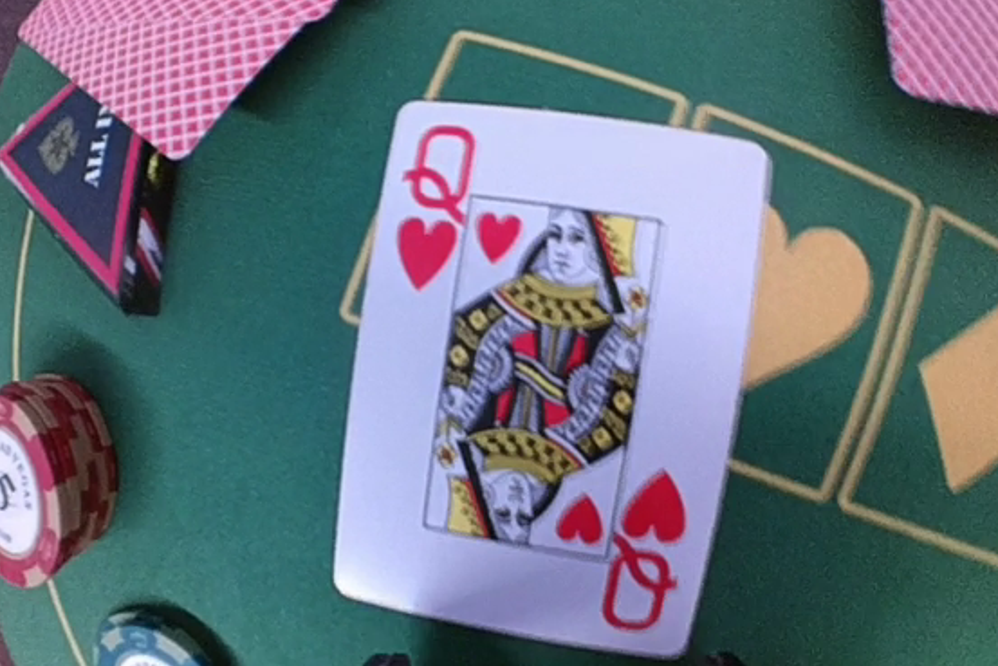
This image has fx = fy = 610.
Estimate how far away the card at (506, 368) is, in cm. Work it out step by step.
Physical span ~ 6.3 cm
Opposite edges: (359, 346), (737, 403)
Apparent span = sqrt((737 - 359)**2 + (403 - 346)**2) = 382 px
Distance = focal length * physical span / apparent span = 610 * 6.3 / 382 = 10.1 cm
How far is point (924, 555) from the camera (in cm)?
9.1
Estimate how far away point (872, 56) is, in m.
0.09
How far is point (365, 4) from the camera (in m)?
0.10
